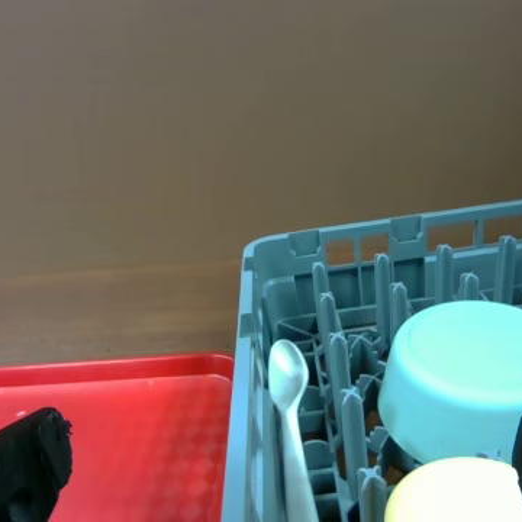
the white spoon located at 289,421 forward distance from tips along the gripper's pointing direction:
16.2 centimetres
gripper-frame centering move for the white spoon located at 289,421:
left: 0.2 centimetres, down: 15.1 centimetres
